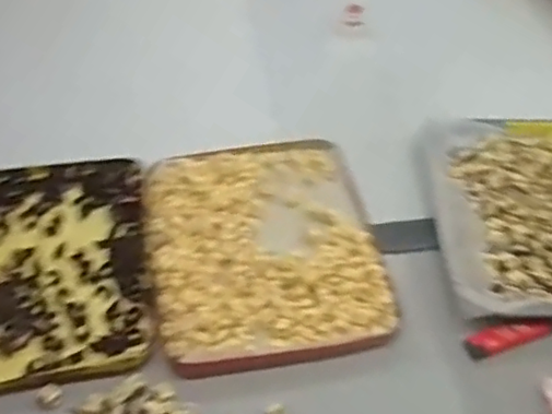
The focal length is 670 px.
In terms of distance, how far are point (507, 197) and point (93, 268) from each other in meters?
0.399

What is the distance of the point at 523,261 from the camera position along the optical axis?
1.958ft

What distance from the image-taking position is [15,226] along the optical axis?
0.633 m

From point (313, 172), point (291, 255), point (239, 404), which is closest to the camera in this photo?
point (239, 404)

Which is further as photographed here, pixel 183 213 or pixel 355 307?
pixel 183 213

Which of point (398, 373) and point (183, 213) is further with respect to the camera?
point (183, 213)

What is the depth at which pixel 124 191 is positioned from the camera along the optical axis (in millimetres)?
657

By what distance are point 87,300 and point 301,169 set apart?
0.249 meters

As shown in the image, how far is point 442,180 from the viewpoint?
25.82 inches

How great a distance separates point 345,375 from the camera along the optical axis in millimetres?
535

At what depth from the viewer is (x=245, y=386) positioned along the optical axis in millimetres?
523

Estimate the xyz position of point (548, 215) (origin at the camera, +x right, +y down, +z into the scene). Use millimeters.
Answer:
(261, 8, 632)

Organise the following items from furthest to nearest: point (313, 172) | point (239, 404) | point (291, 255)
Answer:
point (313, 172)
point (291, 255)
point (239, 404)

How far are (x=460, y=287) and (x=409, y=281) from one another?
44 millimetres

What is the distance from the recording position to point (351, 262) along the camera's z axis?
595 millimetres

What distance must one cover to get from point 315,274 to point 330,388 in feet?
0.329

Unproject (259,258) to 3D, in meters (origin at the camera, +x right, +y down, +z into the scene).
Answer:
(-0.014, 0.046, 0.598)

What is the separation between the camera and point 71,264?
60.0 centimetres

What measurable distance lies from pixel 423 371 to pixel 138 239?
0.918 ft

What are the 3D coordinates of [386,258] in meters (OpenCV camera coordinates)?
(0.101, 0.046, 0.606)

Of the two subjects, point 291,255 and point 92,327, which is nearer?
point 92,327

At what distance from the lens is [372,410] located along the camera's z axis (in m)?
0.516
